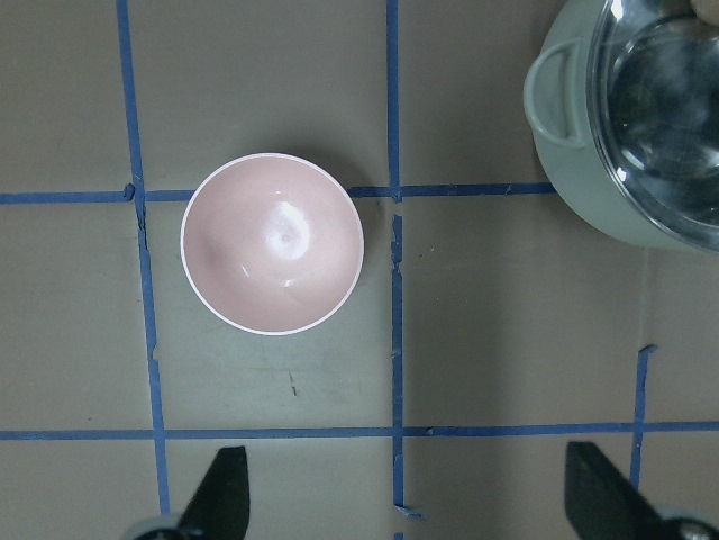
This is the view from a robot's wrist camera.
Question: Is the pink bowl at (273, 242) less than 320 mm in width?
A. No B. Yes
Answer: B

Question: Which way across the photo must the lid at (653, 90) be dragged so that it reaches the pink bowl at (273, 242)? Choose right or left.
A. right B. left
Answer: B

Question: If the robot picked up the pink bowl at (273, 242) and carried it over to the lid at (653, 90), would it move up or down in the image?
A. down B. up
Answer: B

